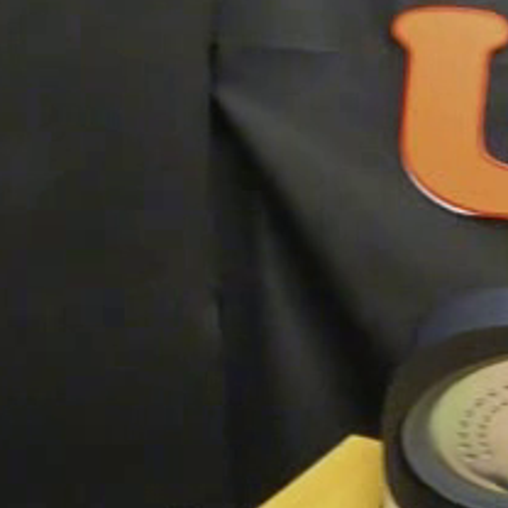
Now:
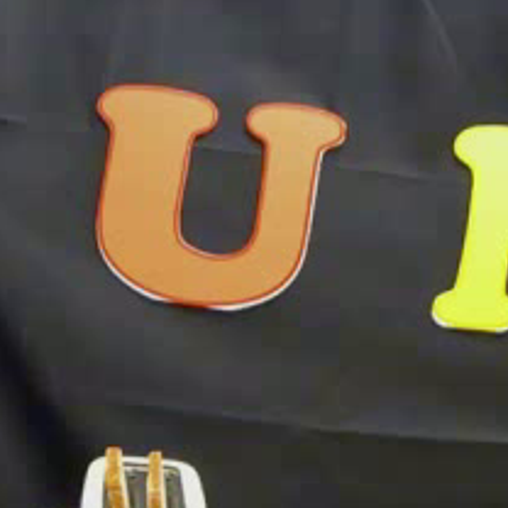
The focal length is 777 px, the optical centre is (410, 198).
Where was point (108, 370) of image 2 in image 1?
[418, 286]
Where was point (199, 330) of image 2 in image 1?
[506, 243]
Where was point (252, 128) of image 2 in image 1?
out of view
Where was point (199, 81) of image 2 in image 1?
[490, 0]
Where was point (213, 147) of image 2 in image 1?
out of view
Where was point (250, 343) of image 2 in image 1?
out of view
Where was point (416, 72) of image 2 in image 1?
out of view
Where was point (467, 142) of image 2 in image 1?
out of view
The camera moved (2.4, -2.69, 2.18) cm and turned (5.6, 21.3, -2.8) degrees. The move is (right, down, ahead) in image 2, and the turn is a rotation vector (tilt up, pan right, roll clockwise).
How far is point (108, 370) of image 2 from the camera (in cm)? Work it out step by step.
Match in image 1: (418, 286)
Lens distortion: too large to triangulate
Depth ≈ 88.1 cm
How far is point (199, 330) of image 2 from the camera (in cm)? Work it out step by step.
Match in image 1: (506, 243)
Lens distortion: too large to triangulate
Depth ≈ 89.8 cm
